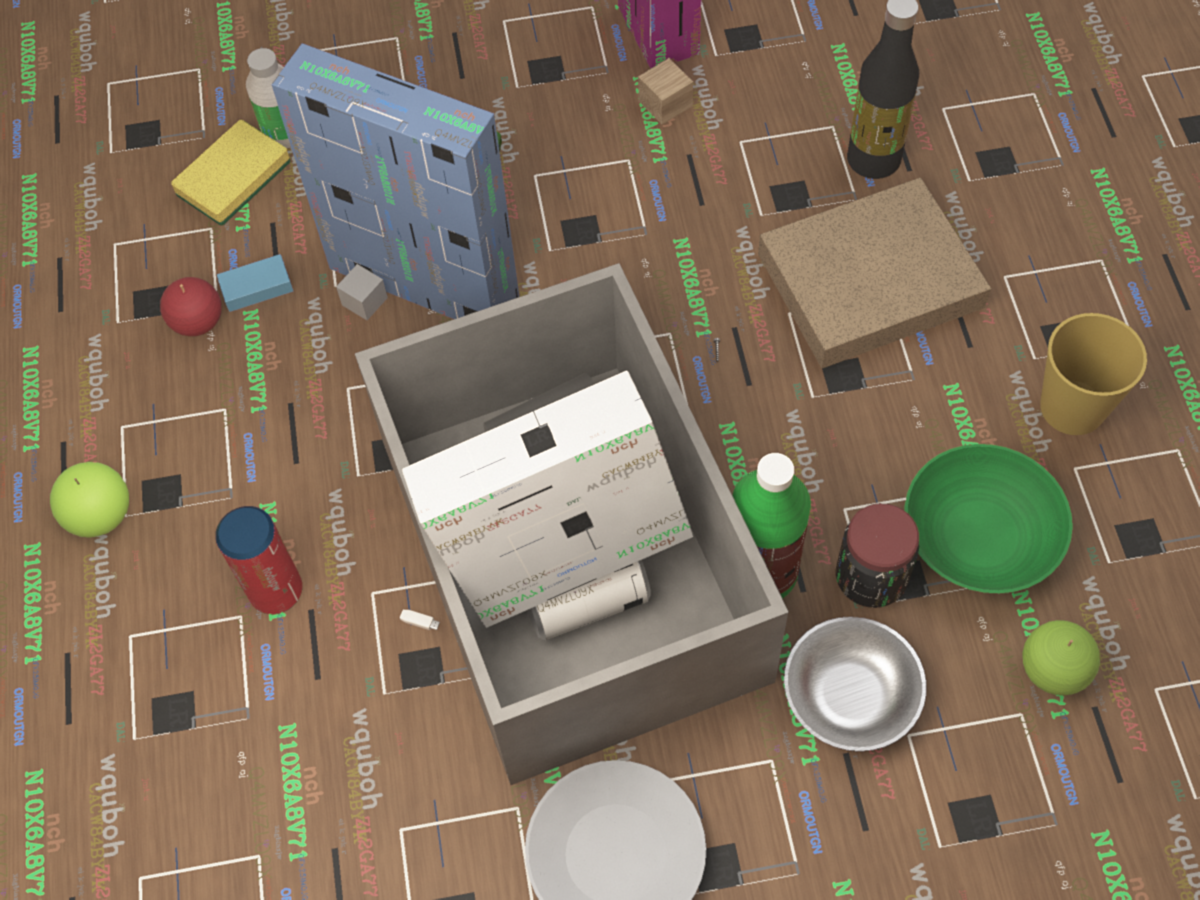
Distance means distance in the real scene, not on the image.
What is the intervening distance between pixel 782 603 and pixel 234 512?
0.493m

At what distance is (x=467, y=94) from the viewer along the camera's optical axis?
1809 mm

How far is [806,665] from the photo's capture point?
1.458 m

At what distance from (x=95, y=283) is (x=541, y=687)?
2.208ft

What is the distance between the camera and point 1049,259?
1.675m

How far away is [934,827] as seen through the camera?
1.394m

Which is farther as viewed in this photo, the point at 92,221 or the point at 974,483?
the point at 92,221

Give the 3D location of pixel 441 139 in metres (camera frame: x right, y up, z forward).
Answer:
(-0.141, 0.275, 1.404)

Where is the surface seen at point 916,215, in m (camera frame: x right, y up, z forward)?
(0.332, 0.246, 1.663)

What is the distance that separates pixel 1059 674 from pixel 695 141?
71.9 centimetres

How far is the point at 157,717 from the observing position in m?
1.466

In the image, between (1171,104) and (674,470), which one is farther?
(1171,104)

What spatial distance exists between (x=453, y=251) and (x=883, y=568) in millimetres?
513

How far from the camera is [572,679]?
1467mm

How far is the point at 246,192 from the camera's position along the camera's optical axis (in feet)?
5.684

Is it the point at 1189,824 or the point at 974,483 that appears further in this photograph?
the point at 974,483

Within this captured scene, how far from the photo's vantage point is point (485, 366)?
152.8cm

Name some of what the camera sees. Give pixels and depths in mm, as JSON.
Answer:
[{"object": "box", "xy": [872, 272], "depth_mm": 1630}]
